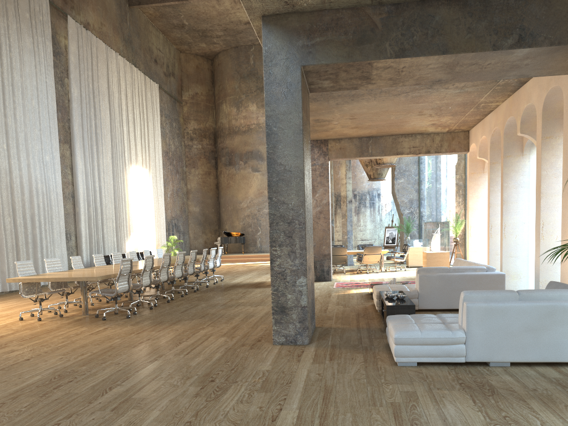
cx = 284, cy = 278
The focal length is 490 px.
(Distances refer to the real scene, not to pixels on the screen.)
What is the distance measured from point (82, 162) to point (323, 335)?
1338 cm

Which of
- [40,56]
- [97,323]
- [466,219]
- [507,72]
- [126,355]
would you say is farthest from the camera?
[466,219]

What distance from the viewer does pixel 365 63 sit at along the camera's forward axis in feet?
18.3

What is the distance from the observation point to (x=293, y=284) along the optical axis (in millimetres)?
5857

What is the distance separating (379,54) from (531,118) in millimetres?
4829

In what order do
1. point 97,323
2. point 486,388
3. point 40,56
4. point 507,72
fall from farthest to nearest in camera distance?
point 40,56 → point 97,323 → point 507,72 → point 486,388

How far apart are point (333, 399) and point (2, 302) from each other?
9.90 meters

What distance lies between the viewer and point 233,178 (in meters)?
27.4

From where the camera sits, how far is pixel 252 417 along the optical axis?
142 inches

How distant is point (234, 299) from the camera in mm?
10359

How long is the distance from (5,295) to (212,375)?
1027cm

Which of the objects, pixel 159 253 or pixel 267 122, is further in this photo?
pixel 159 253

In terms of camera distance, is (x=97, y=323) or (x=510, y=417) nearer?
(x=510, y=417)

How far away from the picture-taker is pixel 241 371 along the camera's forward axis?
4817mm

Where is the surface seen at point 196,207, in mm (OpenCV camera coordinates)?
(-5026, -4095, 28041)

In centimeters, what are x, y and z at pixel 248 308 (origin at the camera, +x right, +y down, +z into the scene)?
(-66, 55, 897)

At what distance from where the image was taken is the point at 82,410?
3877mm

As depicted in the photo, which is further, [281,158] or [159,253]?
[159,253]

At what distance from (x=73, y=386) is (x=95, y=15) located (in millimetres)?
17888

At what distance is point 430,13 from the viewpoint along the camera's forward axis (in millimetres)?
5367

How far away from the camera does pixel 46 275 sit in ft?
27.4

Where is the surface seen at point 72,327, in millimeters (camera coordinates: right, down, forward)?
(-3299, 758, 7600)

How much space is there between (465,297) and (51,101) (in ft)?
47.7
